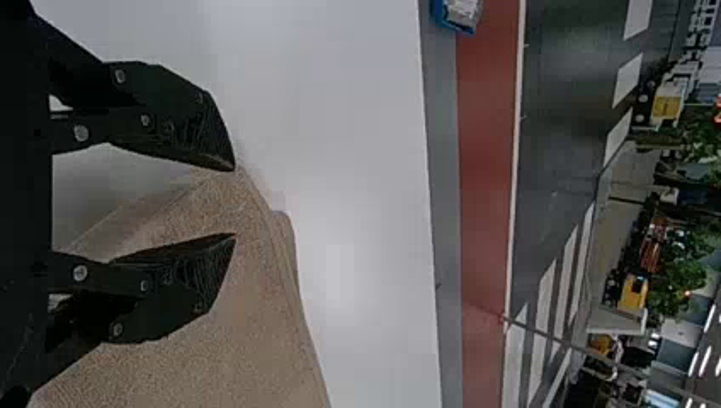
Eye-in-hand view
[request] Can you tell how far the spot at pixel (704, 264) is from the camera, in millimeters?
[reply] 8961
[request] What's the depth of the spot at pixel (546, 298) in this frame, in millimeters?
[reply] 4579
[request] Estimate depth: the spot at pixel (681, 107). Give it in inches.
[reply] 261.7
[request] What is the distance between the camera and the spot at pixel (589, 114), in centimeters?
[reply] 438.5
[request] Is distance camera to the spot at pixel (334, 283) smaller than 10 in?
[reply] No.
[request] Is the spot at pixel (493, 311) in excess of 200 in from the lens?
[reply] No.
